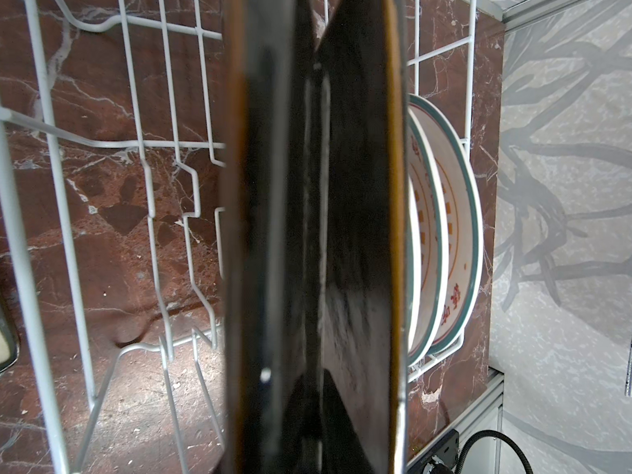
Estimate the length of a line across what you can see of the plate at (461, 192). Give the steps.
Real span: about 12.4 cm
Opposite edges: (441, 113), (458, 333)
Span in pixels = sqrt((458 - 441)^2 + (333 - 113)^2) = 221 px
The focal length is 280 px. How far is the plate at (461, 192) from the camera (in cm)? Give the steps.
Distance from the camera = focal length * real span / span in pixels = 280 * 12.4 / 221 = 15.7 cm
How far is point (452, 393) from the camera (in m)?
0.537
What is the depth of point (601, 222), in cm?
49.6
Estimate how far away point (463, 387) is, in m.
0.556
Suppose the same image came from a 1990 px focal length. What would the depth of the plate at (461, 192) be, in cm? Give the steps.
Distance from the camera = focal length * real span / span in pixels = 1990 * 12.4 / 221 = 111.7 cm
